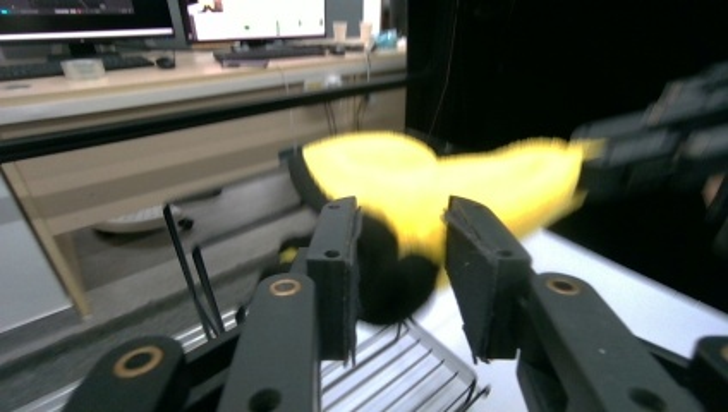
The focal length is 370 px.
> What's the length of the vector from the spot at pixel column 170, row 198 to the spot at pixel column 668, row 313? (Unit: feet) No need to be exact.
5
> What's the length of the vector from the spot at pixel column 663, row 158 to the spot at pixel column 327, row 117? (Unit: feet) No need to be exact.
5
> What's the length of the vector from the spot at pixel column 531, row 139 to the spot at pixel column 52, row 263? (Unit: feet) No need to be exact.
6
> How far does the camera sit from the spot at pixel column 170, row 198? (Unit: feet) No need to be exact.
4
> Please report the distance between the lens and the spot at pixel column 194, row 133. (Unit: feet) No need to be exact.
4
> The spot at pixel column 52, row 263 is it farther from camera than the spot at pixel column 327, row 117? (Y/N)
N
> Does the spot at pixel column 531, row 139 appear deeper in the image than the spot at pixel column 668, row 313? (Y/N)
Y
